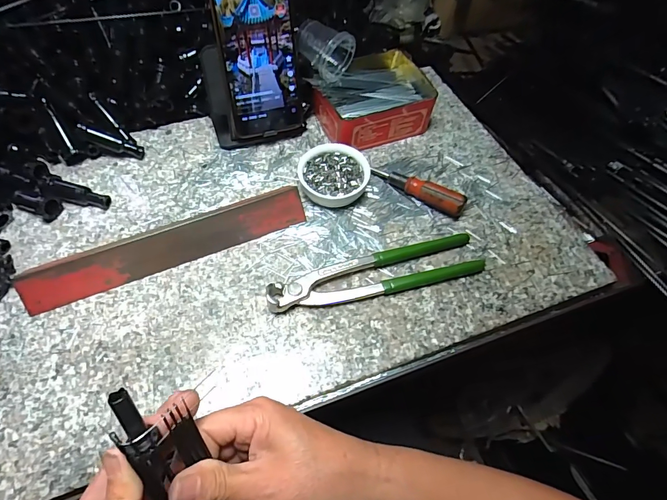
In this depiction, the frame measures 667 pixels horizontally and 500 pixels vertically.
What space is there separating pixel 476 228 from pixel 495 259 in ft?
0.121

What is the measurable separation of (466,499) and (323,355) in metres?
0.135

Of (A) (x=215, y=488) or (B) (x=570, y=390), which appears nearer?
(A) (x=215, y=488)

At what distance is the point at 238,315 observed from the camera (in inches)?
13.20

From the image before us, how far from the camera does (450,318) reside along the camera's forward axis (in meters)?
0.350

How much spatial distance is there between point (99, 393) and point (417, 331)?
0.864ft

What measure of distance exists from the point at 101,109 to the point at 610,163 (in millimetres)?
565

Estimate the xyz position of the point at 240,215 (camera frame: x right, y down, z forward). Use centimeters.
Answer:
(-9.0, -3.3, 36.6)

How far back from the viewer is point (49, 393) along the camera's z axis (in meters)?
0.289

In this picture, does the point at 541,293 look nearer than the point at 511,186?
Yes

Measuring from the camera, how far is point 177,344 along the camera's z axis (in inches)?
12.49

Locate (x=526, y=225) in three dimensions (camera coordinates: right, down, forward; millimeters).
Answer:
(194, -25, 412)

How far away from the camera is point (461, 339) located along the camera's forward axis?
0.341 m

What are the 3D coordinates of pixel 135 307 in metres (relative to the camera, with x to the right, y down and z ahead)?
(-0.175, 0.051, 0.332)

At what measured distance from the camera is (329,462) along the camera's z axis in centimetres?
22.4

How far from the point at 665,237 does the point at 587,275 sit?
0.091 m

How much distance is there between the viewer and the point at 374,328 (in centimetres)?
33.9

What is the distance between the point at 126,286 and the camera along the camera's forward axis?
341 millimetres

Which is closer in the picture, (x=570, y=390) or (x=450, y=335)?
(x=450, y=335)

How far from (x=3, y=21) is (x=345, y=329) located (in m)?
0.469

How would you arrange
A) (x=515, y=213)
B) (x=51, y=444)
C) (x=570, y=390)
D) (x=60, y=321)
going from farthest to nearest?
(x=570, y=390) > (x=515, y=213) > (x=60, y=321) > (x=51, y=444)

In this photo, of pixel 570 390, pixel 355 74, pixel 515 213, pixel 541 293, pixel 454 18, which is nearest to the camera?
pixel 541 293

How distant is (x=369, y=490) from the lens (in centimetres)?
23.2
